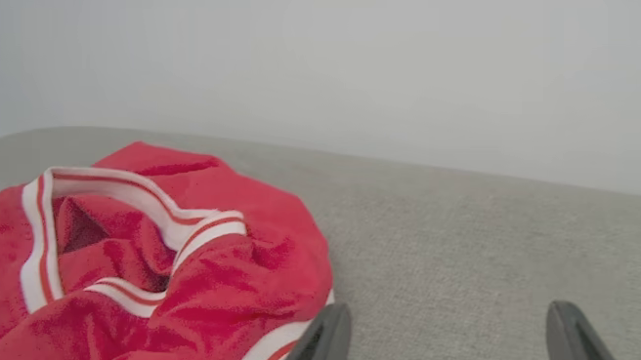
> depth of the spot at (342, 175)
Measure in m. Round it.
~0.45 m
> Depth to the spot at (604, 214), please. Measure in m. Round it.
~0.34 m
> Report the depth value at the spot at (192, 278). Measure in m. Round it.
~0.24 m
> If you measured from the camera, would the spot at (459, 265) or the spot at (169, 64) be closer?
The spot at (459, 265)
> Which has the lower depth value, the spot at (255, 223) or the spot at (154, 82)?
The spot at (255, 223)
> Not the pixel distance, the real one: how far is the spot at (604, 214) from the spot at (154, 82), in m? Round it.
~0.63 m
